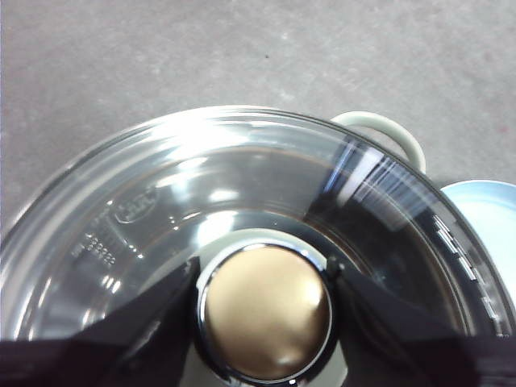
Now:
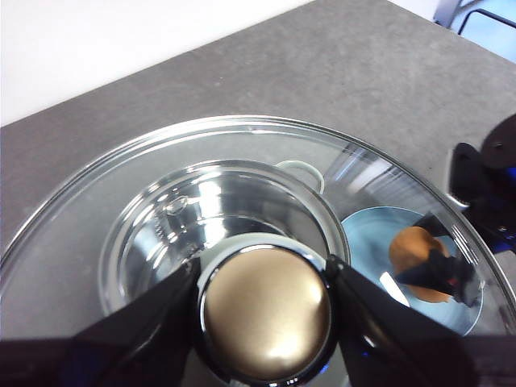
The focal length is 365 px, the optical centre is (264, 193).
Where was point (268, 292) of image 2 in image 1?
moved
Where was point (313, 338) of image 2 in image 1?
moved
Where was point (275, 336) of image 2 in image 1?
moved
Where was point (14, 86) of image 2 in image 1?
out of view
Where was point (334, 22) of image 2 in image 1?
out of view
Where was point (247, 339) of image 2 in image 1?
moved
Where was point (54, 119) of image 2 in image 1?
out of view
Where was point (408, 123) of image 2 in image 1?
[484, 44]
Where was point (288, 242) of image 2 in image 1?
moved
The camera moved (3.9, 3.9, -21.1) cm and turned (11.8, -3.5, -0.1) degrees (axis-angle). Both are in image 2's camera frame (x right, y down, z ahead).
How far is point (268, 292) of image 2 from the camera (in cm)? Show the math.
Match in image 1: it moved, so can't triangulate
Estimated depth ≈ 10.4 cm
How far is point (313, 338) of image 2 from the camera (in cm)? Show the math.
Match in image 1: it moved, so can't triangulate
Estimated depth ≈ 10.1 cm
